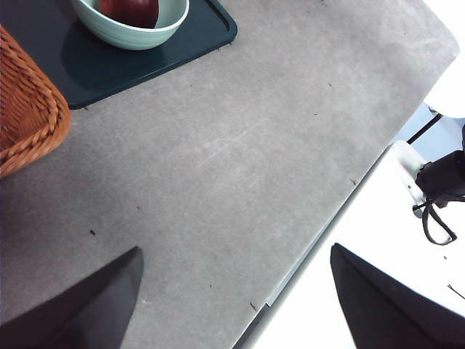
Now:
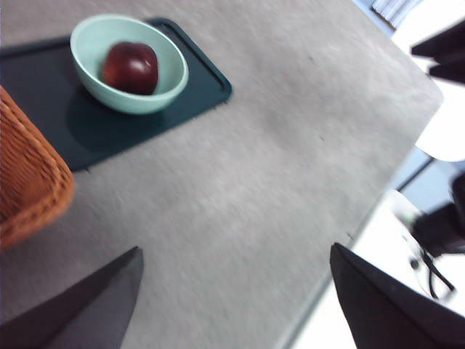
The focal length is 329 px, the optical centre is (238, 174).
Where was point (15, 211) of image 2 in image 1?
[11, 144]
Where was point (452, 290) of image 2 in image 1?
[454, 239]
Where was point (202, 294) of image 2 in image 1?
[205, 233]
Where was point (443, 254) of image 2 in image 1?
[449, 204]
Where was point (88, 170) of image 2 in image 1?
[86, 108]
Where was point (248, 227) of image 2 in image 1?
[251, 172]
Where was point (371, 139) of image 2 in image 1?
[381, 87]
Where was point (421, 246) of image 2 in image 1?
[424, 193]
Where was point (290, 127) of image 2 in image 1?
[298, 72]
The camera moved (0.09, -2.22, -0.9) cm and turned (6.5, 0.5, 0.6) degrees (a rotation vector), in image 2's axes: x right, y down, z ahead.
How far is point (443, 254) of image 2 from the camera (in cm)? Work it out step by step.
Match in image 1: (449, 204)
Lens distortion: small
Without the rotation = (449, 204) rotated by (-6.5, -0.5, -0.6) degrees = (449, 240)
Disparity in y = 240 - 254 = -14 px
Pixels from centre = 240 - 174 = 66 px
Depth = (focal length × move down - pixels from centre × move ahead) / disparity = (329 × (-2.22) - 66 × (-0.9)) / (-14) = (-730.38 - (-59.4)) / (-14) = -670.98 / (-14) = 47.9 cm
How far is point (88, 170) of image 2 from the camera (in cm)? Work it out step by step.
Match in image 1: (86, 108)
Lens distortion: small
Without the rotation = (86, 108) rotated by (-6.5, -0.5, -0.6) degrees = (84, 148)
Disparity in y = 148 - 170 = -22 px
Pixels from centre = 148 - 174 = -26 px
Depth = (focal length × move down - pixels from centre × move ahead) / disparity = (329 × (-2.22) - (-26) × (-0.9)) / (-22) = (-730.38 - 23.4) / (-22) = -753.78 / (-22) = 34.3 cm
